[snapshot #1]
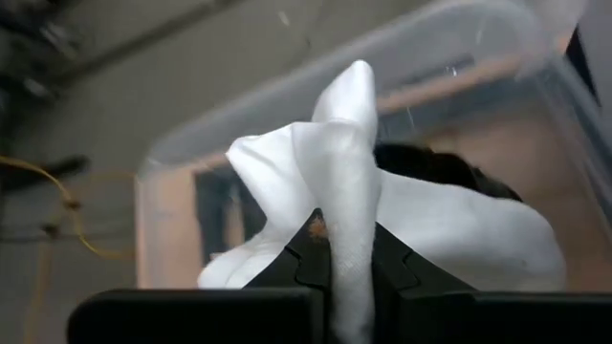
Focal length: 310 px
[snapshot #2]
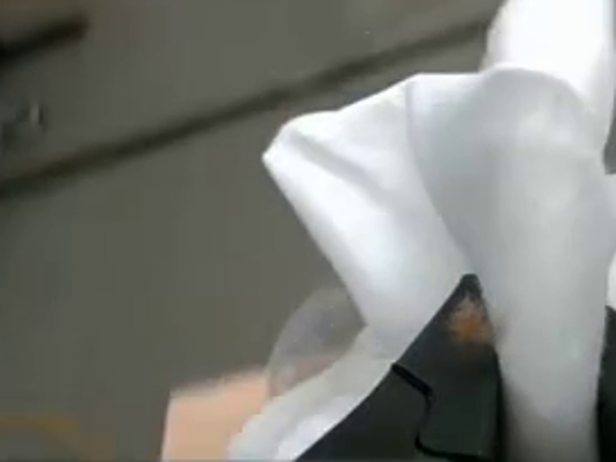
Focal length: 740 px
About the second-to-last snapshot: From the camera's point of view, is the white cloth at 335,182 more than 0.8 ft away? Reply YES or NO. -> NO
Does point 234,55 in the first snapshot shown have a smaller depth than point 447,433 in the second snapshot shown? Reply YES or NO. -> NO
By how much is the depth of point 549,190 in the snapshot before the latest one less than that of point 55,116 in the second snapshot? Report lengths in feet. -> 5.9 ft
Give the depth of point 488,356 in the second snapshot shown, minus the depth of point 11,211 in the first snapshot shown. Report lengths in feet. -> -4.8 ft
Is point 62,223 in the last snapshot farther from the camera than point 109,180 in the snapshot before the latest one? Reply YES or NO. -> YES
